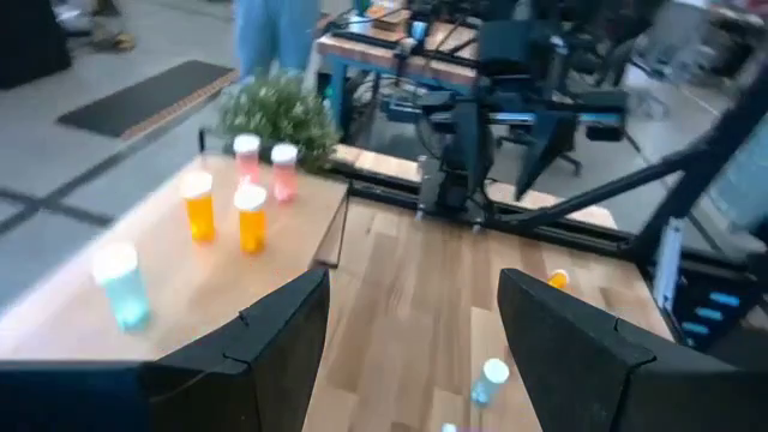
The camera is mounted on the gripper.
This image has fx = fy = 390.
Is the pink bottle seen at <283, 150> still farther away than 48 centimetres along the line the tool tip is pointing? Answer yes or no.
No
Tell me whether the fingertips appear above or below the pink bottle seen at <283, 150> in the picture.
The fingertips appear below the pink bottle seen at <283, 150> in the picture.
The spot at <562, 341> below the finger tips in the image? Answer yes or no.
Yes.
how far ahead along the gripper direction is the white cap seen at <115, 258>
Still 14.5 centimetres.
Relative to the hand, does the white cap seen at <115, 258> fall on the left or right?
Hmm, left.
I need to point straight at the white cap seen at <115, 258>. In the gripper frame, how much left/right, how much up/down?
Shift 19.9 centimetres to the left and 6.2 centimetres down.
